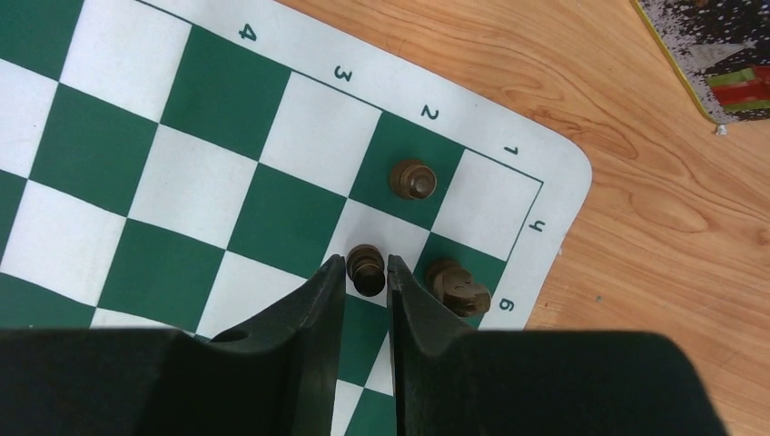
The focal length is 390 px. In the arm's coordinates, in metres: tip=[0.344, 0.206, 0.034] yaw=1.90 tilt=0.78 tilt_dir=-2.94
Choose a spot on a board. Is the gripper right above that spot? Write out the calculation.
Board: at (212, 124)
Going straight down, the gripper lands at: (365, 267)
Gap right in the picture: about -0.057 m
Gap up in the picture: about 0.053 m
Picture right, in the arm's axes = (cos(yaw), sin(yaw)) = (cos(1.90), sin(1.90)) = (-0.323, 0.946)
Picture up, in the arm's axes = (-sin(yaw), cos(yaw)) = (-0.946, -0.323)
Move = gap right * picture right + gap up * picture up = -0.057 * (-0.323, 0.946) + 0.053 * (-0.946, -0.323) = (-0.032, -0.071) m
Target = tip + move = (0.344, 0.206) + (-0.032, -0.071) = (0.312, 0.135) m
Length of the move = sqrt((-0.032)^2 + (-0.071)^2) = 0.078 m
Lined up (within 0.02 m)? 0.078 >= 0.02, so no
